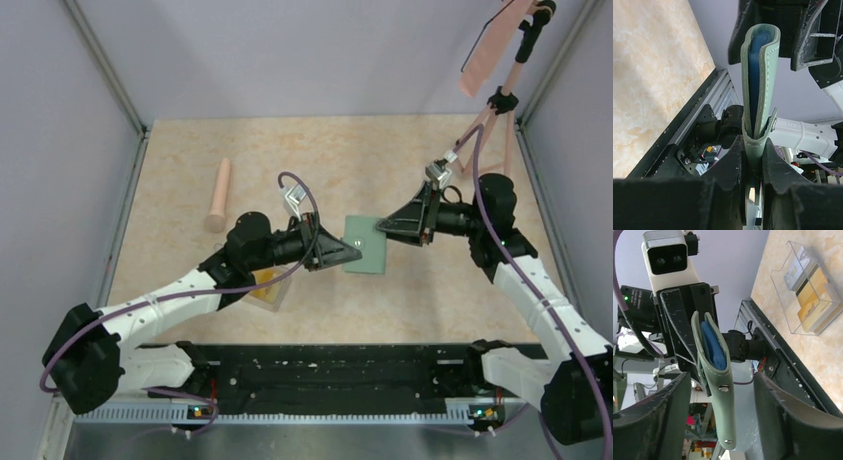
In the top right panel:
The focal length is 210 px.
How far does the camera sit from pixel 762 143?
0.110 metres

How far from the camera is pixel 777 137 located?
1.481 feet

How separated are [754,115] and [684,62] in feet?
1.523

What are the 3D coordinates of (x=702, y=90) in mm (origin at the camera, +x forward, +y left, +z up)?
(598, 70, 68)

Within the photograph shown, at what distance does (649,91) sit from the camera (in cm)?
41.8

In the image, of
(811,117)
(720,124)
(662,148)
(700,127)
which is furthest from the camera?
(811,117)

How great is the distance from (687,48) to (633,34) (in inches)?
6.73

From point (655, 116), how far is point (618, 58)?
11.8cm

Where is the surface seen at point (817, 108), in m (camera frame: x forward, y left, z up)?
(0.758, -0.345, 0.025)

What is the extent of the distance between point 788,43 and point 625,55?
0.294m

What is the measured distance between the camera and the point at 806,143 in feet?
1.457

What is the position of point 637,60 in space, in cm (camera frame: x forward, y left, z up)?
(40.2, 16.4, 9.9)

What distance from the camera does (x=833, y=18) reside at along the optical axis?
0.587ft

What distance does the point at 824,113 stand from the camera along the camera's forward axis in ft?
2.505

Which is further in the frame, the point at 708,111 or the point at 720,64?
the point at 720,64

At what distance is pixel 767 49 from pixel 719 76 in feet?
2.069

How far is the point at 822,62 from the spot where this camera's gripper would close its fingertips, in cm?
10.2

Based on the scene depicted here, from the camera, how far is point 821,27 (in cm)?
18.5

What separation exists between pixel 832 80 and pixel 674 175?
0.353m

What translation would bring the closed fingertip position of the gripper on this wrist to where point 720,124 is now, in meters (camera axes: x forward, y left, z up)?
(0.330, 0.034, -0.003)

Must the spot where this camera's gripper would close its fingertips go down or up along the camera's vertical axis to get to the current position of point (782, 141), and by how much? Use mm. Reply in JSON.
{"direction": "down", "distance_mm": 40}

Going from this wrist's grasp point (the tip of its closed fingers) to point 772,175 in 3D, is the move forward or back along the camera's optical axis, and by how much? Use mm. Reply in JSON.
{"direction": "back", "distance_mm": 72}

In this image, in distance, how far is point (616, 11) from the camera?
377 mm

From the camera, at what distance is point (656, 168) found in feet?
1.324

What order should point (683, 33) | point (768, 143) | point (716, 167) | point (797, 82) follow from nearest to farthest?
point (716, 167) → point (768, 143) → point (683, 33) → point (797, 82)

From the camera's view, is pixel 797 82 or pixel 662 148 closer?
pixel 662 148

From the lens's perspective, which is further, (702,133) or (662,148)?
(702,133)
